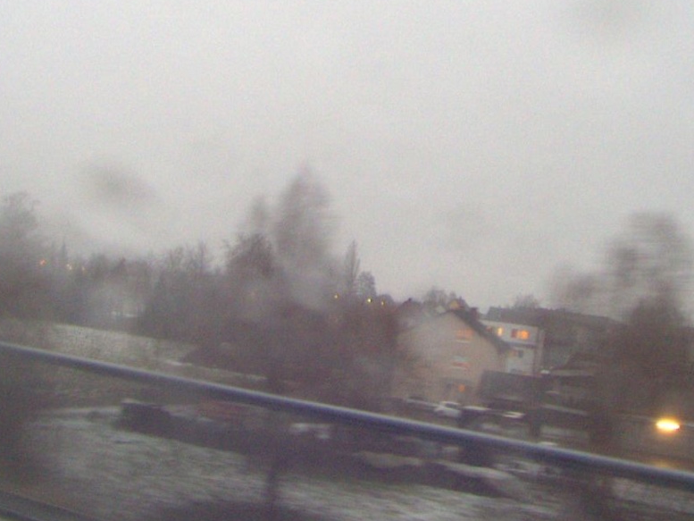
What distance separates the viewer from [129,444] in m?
4.23

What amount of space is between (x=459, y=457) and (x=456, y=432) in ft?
0.31

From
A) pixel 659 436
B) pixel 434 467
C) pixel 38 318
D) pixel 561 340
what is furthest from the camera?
pixel 38 318

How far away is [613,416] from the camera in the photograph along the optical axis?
1537cm

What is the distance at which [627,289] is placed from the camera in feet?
116

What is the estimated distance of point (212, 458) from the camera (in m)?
4.03

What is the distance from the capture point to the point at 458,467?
3306mm

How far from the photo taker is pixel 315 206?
41594mm

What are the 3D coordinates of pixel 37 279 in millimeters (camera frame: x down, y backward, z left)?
(955, -45319, 16028)

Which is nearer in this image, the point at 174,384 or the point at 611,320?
the point at 174,384

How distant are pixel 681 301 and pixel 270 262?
16841mm

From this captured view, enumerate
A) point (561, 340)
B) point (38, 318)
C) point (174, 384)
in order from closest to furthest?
point (174, 384), point (561, 340), point (38, 318)

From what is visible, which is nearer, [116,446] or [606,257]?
[116,446]

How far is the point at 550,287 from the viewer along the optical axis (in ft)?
119

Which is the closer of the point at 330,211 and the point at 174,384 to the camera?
the point at 174,384

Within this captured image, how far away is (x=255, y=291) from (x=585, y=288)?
13890 millimetres

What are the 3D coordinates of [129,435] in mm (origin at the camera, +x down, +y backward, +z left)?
(834, -4280, 1081)

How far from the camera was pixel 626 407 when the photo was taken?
1497 centimetres

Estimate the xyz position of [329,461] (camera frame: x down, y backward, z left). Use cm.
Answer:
(83, -371, 8)

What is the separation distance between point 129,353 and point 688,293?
3414 centimetres

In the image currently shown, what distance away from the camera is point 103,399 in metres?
4.33

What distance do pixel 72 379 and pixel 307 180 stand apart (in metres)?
36.6

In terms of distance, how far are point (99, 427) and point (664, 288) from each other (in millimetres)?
32031
